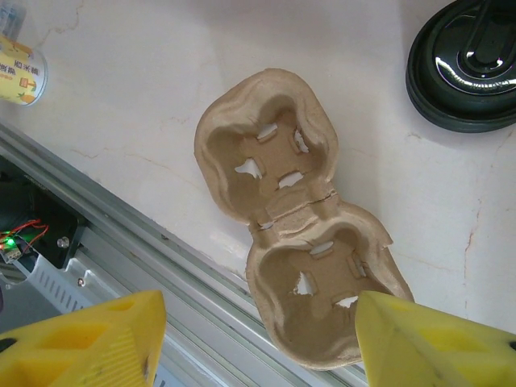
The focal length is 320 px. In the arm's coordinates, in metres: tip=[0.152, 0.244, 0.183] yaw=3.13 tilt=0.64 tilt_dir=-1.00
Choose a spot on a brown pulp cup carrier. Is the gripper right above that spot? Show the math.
Brown pulp cup carrier: at (319, 251)
Spot straight below the gripper: (341, 246)
Gap right in the image ~ -0.017 m
Gap up in the image ~ -0.005 m
Image right, in the arm's axes = (cos(yaw), sin(yaw)) = (cos(3.13), sin(3.13)) = (-1.000, 0.012)
Image up, in the arm's axes = (-sin(yaw), cos(yaw)) = (-0.012, -1.000)
Move = gap right * image right + gap up * image up = -0.017 * (-1.000, 0.012) + (-0.005) * (-0.012, -1.000) = (0.017, 0.005) m
New position = tip + move = (0.152, 0.244) + (0.017, 0.005) = (0.169, 0.249) m
Length of the move = sqrt(0.017**2 + 0.005**2) = 0.018 m
Lined up (within 0.02 m)? 0.018 < 0.02, so yes
